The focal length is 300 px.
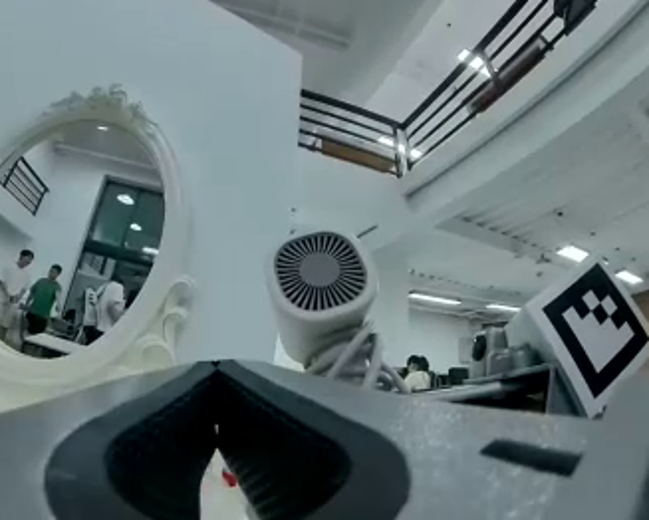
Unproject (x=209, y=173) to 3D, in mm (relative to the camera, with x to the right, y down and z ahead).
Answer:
(-258, -201, 640)

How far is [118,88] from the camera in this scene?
1.701 ft

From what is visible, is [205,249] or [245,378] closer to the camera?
[245,378]

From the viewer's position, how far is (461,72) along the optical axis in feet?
8.899

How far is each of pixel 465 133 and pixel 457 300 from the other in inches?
139.39

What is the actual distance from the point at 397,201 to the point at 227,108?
2632 mm

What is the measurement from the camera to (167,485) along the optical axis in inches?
2.81

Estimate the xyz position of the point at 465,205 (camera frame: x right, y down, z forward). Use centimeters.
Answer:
(126.5, -44.8, 274.0)

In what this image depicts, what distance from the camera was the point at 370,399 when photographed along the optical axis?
0.088 metres

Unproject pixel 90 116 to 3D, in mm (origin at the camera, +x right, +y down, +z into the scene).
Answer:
(-533, -342, 506)

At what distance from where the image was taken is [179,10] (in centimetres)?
73.9

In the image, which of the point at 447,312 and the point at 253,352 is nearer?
the point at 253,352

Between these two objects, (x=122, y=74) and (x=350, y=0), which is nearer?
(x=122, y=74)

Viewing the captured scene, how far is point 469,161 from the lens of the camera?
8.066ft

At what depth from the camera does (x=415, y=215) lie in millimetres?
3078

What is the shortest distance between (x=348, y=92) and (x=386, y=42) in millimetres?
1206

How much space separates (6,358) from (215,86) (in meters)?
0.839

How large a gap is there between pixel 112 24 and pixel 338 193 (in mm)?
2399

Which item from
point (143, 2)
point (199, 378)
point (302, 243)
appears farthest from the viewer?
point (143, 2)

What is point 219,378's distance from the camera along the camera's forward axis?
0.099 m

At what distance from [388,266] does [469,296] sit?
1.898 metres

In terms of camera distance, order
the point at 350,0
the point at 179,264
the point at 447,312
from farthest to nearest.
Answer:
1. the point at 447,312
2. the point at 350,0
3. the point at 179,264

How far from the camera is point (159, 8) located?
2.302ft
